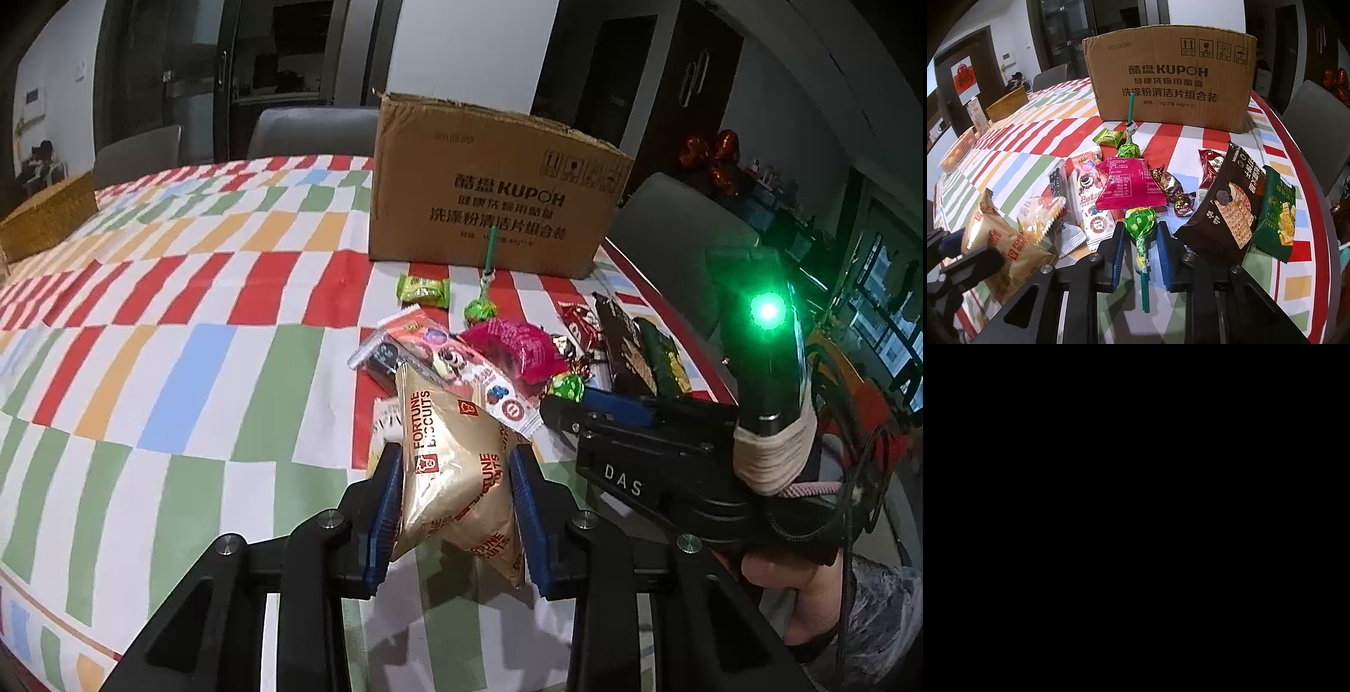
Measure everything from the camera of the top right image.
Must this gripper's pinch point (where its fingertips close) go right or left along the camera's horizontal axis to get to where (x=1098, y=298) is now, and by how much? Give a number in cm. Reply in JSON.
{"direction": "left", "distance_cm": 3.2}

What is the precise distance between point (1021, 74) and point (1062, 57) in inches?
27.80

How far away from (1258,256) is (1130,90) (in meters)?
0.246

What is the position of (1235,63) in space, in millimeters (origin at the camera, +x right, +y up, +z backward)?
(111, 138, -128)

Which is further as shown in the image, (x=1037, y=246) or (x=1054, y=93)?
(x=1054, y=93)

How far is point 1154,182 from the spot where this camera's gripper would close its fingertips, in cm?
3.7

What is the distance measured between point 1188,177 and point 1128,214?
0.262 ft

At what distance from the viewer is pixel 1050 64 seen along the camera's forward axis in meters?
1.379

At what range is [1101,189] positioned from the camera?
0.150m

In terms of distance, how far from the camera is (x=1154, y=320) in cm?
8.1

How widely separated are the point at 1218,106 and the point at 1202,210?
158 millimetres

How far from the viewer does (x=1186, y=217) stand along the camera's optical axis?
0.132 m

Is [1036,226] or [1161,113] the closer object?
[1036,226]

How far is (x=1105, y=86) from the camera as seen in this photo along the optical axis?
20.8cm

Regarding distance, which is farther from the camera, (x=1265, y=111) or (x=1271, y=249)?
(x=1265, y=111)

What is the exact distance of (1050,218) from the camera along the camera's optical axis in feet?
0.368

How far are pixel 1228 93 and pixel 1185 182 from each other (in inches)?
5.16

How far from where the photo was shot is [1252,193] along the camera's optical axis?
117mm

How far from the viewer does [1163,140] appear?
0.208m

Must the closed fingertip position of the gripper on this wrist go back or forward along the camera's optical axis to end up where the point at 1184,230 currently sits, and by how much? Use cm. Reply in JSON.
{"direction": "back", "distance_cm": 3.2}

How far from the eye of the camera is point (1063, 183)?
15.5 cm

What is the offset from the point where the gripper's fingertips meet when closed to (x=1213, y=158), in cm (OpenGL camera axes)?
(7.2, 6.0, -2.1)

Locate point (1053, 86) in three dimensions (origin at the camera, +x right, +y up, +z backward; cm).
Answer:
(-47.3, 51.7, -68.2)

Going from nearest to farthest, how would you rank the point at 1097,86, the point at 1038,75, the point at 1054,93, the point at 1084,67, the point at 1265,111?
the point at 1097,86 → the point at 1265,111 → the point at 1054,93 → the point at 1038,75 → the point at 1084,67

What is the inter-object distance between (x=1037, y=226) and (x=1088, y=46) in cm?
22.8

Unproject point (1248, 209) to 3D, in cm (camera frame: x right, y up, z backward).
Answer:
(8.5, -2.1, -10.8)

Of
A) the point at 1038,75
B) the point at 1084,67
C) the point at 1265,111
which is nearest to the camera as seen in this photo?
the point at 1265,111
